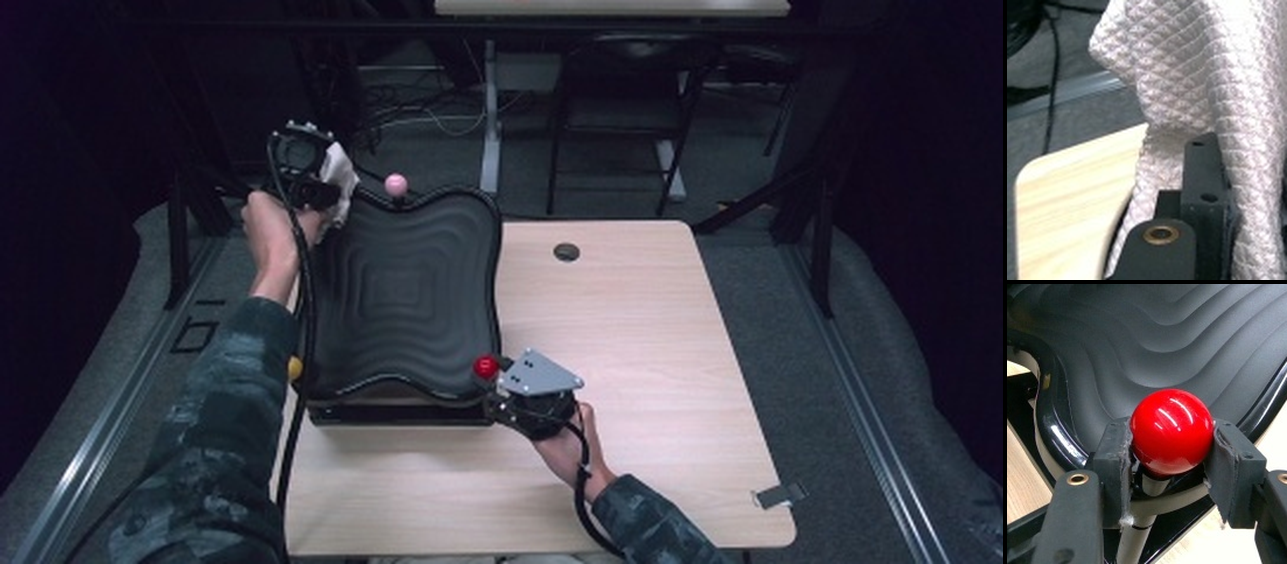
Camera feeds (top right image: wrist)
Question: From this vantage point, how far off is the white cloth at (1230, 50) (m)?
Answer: 0.091 m

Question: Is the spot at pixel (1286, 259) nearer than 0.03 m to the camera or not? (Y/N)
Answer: N

